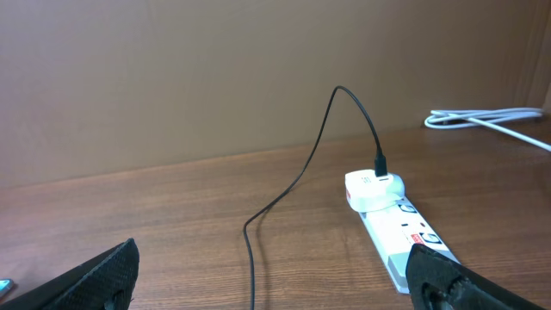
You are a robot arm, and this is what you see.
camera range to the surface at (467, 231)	327 mm
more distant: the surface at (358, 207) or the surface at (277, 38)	The surface at (277, 38)
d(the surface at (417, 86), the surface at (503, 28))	176 mm
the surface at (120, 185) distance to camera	597 mm
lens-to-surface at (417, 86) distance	573 mm
